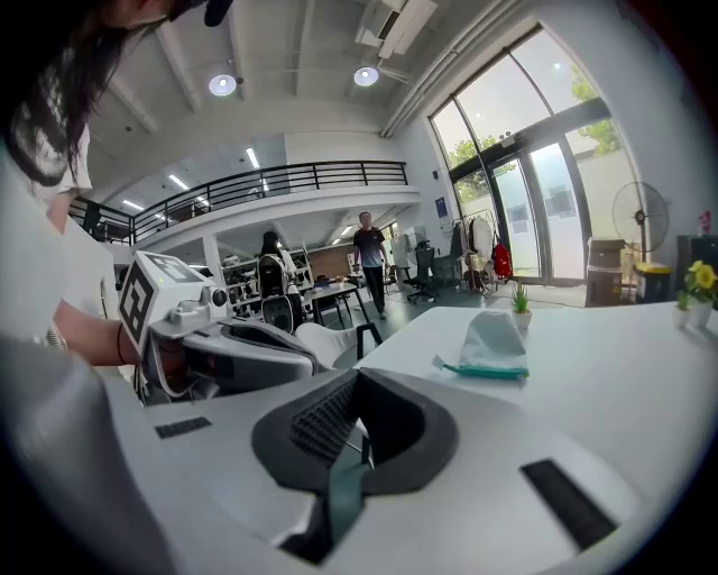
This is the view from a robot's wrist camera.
Input: Along the viewing direction, how far away is the point at (449,186)?
Output: about 10.8 feet
Input: What's the camera depth reading for the point at (404,191)?
Output: about 13.3 feet
Input: Can you tell me whether the point at (209,356) or the point at (399,261) is closer to the camera?
Output: the point at (209,356)
Input: What's nearer the camera in this picture, the point at (365,181) or the point at (486,301)?
Output: the point at (486,301)
